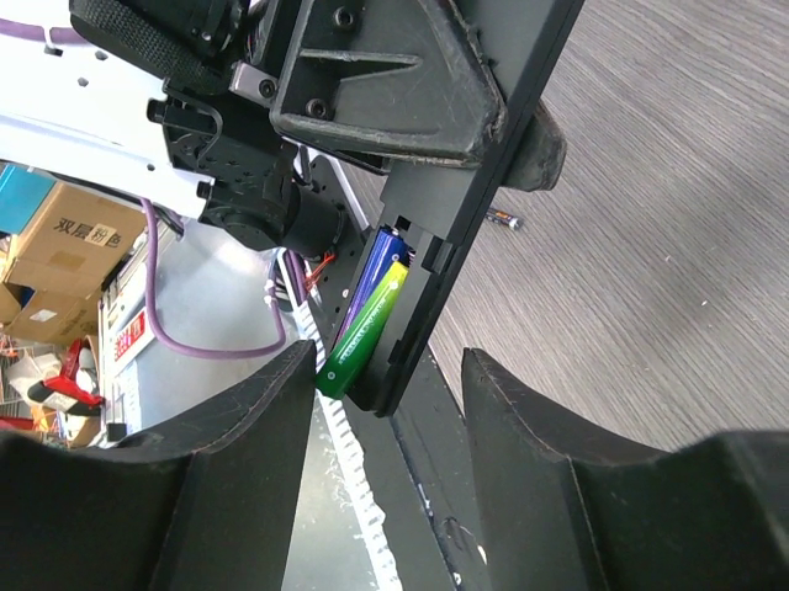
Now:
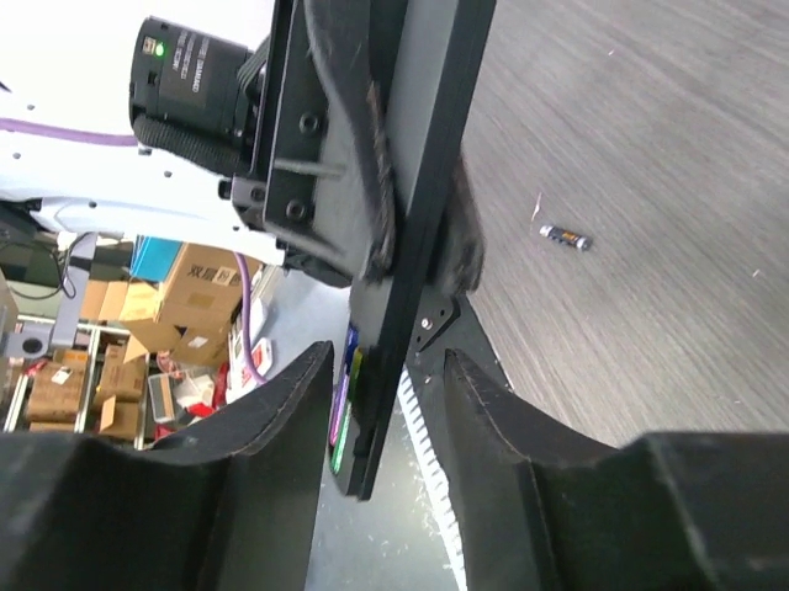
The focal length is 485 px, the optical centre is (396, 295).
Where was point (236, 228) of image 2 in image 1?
[151, 167]
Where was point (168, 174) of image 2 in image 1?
[83, 82]
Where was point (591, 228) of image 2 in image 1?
[522, 210]
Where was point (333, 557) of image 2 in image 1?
hidden
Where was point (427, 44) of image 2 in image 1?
out of view
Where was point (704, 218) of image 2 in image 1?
[626, 207]
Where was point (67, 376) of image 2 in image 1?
out of view
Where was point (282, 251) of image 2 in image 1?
[204, 200]
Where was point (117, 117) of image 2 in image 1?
[12, 4]
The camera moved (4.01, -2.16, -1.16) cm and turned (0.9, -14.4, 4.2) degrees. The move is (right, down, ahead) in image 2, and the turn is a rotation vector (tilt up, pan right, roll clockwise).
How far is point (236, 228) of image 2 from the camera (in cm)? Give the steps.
Same point in image 1: (151, 167)
Lens distortion: small
Corrected for the turn = (151, 167) rotated by (-0.9, 14.4, -4.2) degrees = (282, 198)
Disparity in x = 282 - 236 = 46 px
Pixels from centre = 282 - 396 = -114 px
Depth = (focal length * move right - pixels from centre * move ahead) / disparity = (485 * 4.01 - (-114) * (-1.16)) / 46 = (1944.85 - 132.24) / 46 = 1812.61 / 46 = 39.4 cm
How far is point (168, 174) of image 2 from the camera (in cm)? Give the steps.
Same point in image 1: (83, 82)
Lens distortion: small
Corrected for the turn = (83, 82) rotated by (-0.9, 14.4, -4.2) degrees = (223, 132)
Disparity in x = 223 - 168 = 55 px
Pixels from centre = 223 - 396 = -173 px
Depth = (focal length * move right - pixels from centre * move ahead) / disparity = (485 * 4.01 - (-173) * (-1.16)) / 55 = (1944.85 - 200.68) / 55 = 1744.17 / 55 = 31.7 cm
